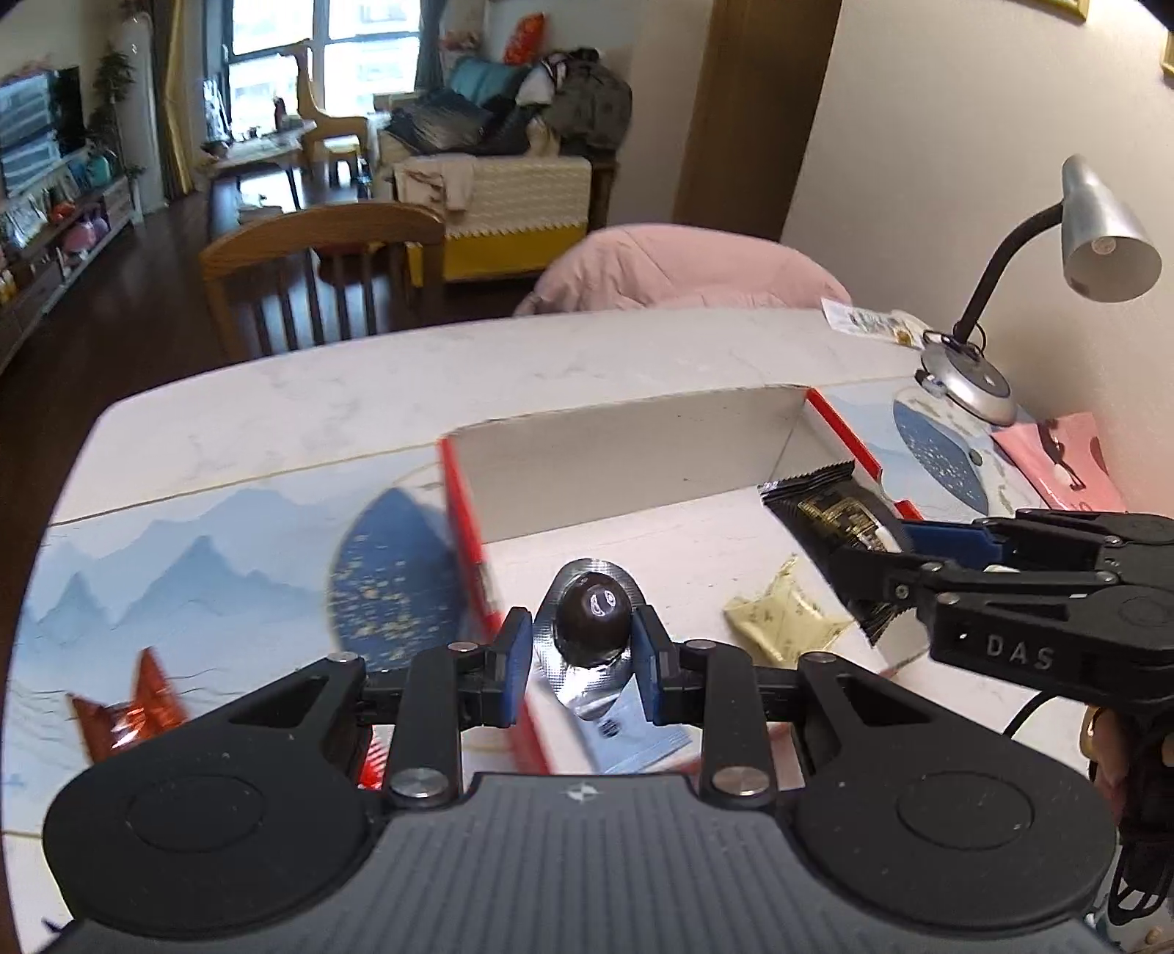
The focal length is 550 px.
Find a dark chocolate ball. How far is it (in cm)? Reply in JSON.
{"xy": [593, 617], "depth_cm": 14.7}
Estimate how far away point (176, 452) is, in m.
0.406
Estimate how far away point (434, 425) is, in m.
0.466
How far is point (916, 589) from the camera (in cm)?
15.4
